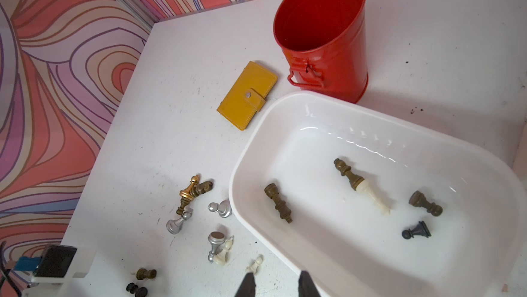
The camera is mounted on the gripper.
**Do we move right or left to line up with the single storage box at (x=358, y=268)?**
right

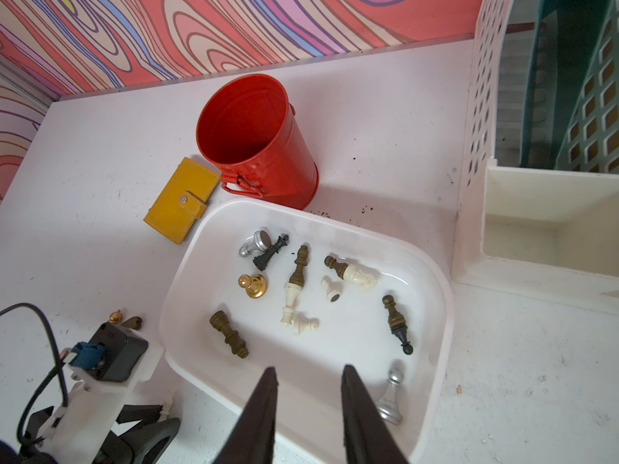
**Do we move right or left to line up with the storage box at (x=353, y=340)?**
right

